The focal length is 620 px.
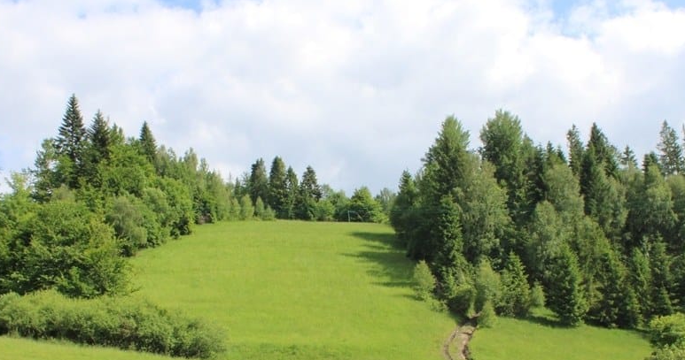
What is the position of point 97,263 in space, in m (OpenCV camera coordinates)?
(-22.14, 7.56, 55.81)

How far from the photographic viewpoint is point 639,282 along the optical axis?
6791 centimetres

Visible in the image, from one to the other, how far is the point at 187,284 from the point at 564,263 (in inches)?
1594

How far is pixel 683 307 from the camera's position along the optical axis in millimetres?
65457

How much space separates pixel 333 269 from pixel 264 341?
2751 cm

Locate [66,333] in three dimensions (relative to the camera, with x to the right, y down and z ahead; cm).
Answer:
(-1926, 1069, 4283)

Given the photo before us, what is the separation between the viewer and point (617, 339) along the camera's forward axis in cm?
6036

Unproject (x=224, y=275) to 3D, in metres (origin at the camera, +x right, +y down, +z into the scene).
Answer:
(-13.32, 10.83, 69.73)

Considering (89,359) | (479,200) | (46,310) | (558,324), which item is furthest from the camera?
(479,200)

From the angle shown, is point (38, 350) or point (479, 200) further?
point (479, 200)

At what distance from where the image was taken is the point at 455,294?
6470 centimetres

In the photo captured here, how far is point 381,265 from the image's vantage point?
7760 cm

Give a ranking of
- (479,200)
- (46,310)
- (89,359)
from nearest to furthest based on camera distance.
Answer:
(89,359)
(46,310)
(479,200)

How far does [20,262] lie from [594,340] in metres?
55.9

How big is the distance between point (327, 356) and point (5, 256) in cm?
3591

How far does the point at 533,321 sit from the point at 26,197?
57.0 meters

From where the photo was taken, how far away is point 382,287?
68.6 meters

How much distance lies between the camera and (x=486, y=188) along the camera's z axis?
7861 centimetres

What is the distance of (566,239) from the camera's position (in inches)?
2941

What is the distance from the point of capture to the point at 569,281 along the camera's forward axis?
213ft

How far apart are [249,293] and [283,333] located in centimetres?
1342

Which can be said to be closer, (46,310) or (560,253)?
(46,310)
